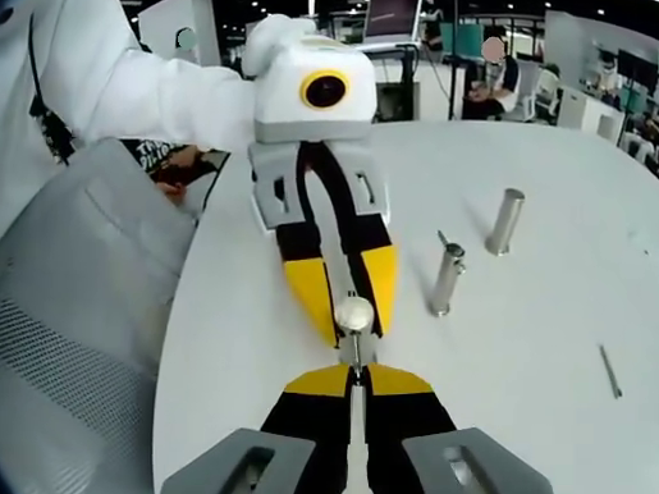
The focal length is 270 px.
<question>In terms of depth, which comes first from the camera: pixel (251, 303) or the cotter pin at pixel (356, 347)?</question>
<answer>the cotter pin at pixel (356, 347)</answer>
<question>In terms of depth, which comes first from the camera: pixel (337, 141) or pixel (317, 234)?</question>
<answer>pixel (317, 234)</answer>
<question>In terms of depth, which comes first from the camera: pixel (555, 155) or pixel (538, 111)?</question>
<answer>pixel (555, 155)</answer>
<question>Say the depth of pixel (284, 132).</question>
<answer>15.5 cm</answer>
